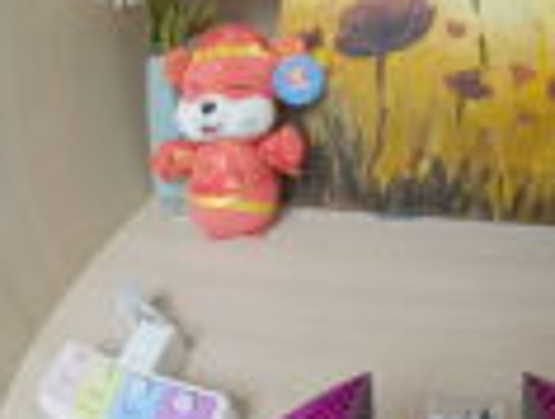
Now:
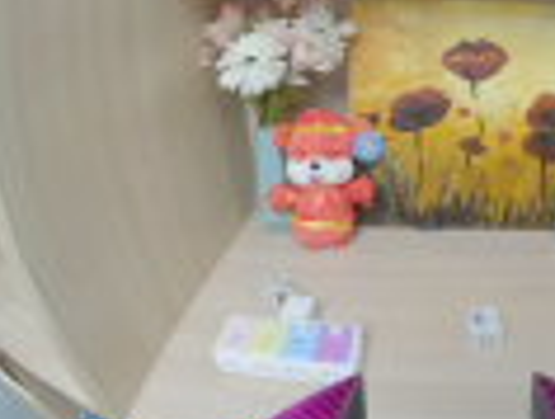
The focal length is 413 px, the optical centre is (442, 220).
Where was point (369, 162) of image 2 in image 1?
[299, 105]
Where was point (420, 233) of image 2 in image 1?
[380, 221]
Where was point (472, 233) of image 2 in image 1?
[461, 225]
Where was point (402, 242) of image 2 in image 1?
[347, 235]
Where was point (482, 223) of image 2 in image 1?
[477, 212]
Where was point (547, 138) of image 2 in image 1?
out of view
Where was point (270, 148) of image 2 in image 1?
[162, 86]
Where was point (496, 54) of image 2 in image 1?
out of view
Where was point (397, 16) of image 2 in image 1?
out of view
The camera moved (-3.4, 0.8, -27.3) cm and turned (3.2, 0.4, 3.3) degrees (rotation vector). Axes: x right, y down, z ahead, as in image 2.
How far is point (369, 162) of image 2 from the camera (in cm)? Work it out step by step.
Match in image 1: (299, 105)
Lens distortion: too large to triangulate
Depth by eye ≈ 69.9 cm
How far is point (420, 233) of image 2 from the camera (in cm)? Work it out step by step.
Match in image 1: (380, 221)
Lens distortion: small
Without the rotation = (380, 221) rotated by (-3.2, -0.4, -3.3) degrees = (378, 248)
Shift in x = 378 − 420 = -42 px
Pixels from centre = 378 − 442 = -64 px
Depth = (focal length × move right − pixels from centre × move ahead) / shift = (413 × (-3.4) − (-64) × (-27.3)) / (-42) = (-1404.2 − 1747.2) / (-42) = -3151.4 / (-42) = 75.0 cm
